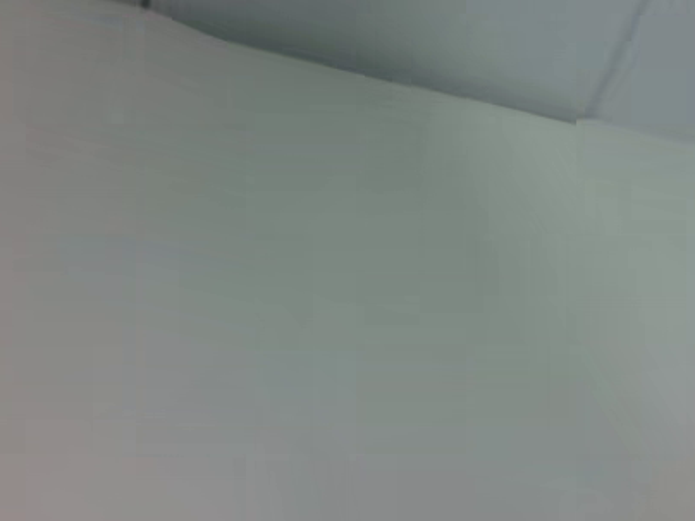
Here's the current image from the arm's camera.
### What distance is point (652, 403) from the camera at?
Approx. 51.8 cm

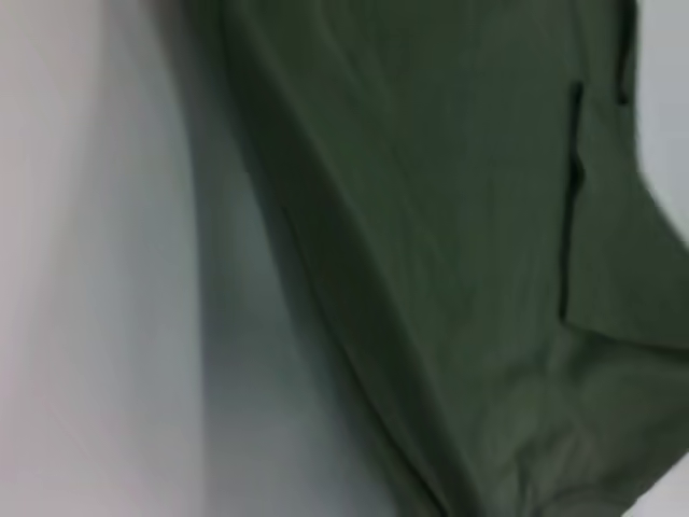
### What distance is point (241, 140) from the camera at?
Approx. 23.9 cm

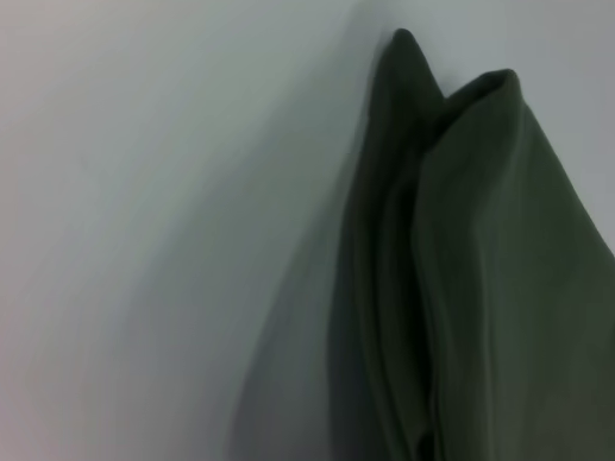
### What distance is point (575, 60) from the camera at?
Approx. 42.5 cm

